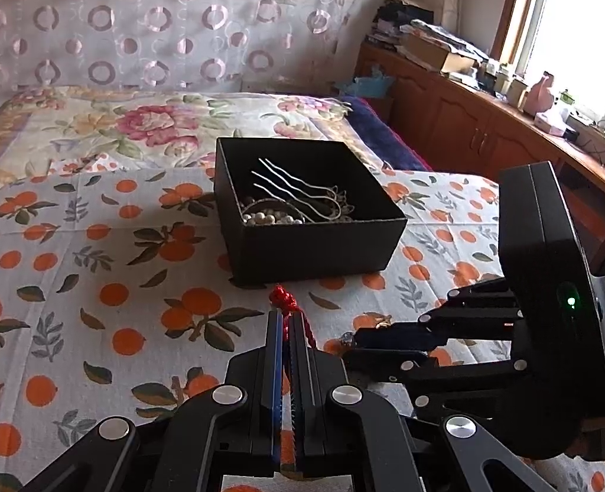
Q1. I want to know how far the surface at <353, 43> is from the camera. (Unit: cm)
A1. 205.9

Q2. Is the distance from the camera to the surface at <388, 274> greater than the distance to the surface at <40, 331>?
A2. yep

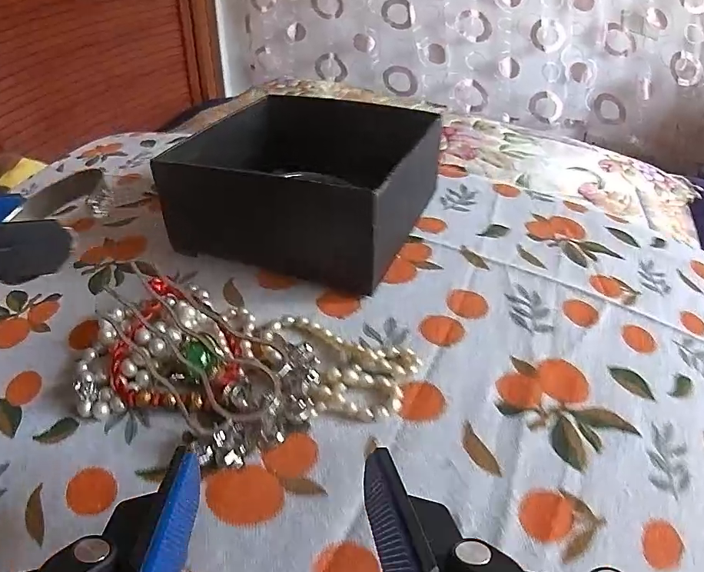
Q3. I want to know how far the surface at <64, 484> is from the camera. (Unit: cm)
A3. 14.1

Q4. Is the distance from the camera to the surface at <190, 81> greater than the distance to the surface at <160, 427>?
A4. yep

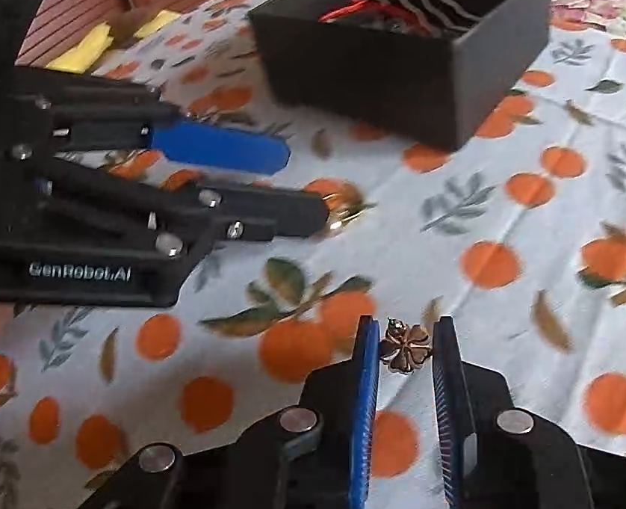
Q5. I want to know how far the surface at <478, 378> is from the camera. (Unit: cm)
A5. 8.5

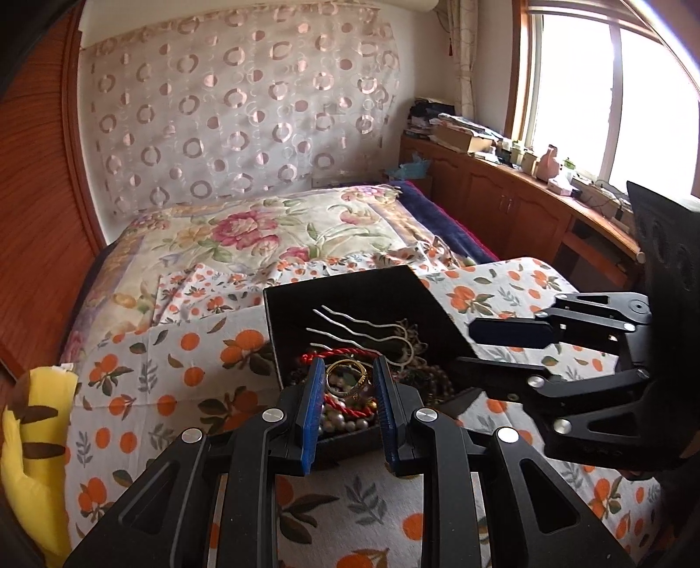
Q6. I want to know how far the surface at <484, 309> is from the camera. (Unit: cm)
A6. 28.0

